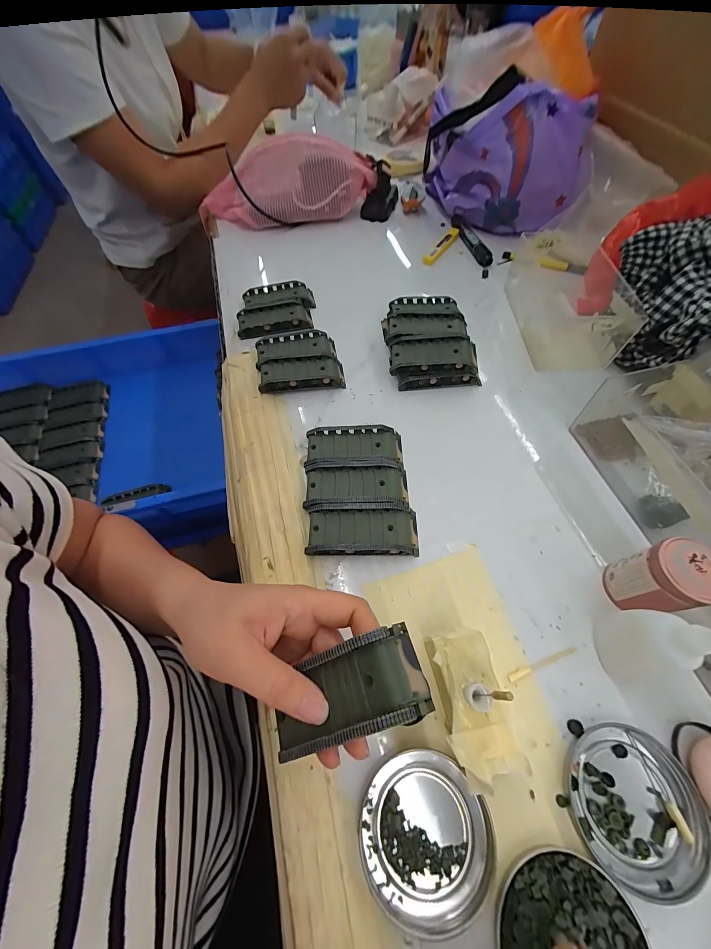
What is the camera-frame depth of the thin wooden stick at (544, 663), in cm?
25.1
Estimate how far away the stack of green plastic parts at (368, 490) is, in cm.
32.0
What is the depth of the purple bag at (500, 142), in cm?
51.5
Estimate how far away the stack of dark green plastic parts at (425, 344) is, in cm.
41.6
